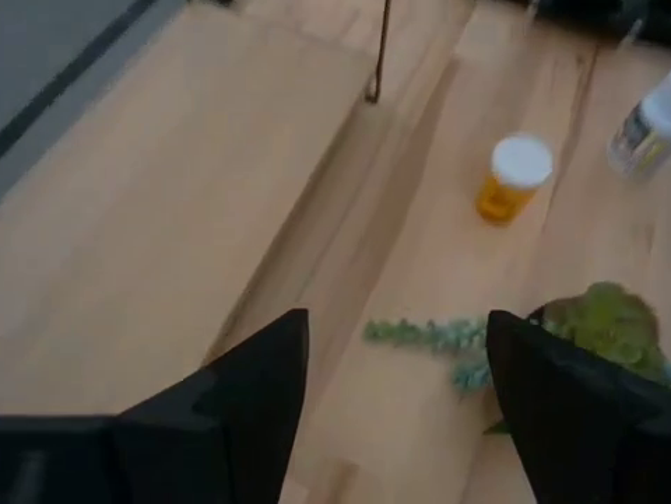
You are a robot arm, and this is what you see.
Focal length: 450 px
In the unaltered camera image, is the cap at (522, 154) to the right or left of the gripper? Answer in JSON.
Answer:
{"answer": "right"}
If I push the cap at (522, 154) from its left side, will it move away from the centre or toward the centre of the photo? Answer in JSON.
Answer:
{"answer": "away from the centre"}
